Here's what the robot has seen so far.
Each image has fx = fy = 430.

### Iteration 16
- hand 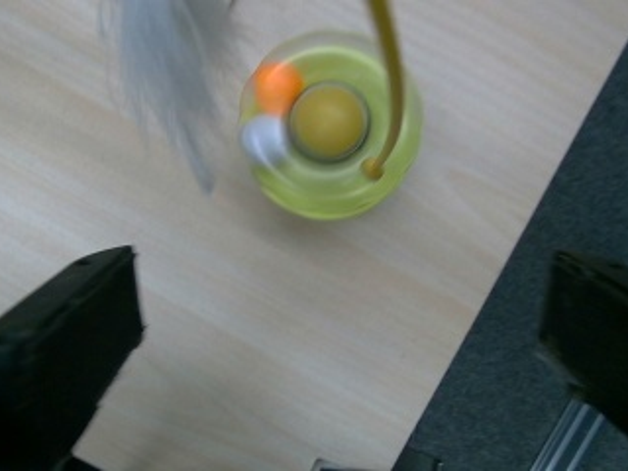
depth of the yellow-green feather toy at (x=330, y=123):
187 mm.
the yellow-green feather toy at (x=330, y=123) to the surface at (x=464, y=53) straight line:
120 mm.

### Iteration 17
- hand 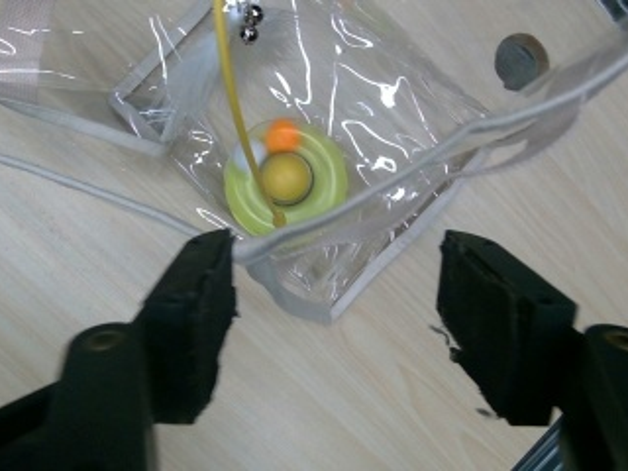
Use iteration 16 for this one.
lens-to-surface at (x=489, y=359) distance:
933 mm.
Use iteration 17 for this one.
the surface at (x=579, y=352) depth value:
68 mm.
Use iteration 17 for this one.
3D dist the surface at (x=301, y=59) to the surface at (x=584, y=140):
254 mm.
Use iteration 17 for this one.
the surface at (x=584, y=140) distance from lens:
377 mm.
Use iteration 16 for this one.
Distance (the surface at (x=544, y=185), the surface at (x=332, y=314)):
148 mm.
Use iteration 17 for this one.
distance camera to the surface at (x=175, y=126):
324 mm.
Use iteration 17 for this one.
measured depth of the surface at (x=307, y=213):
300 mm.
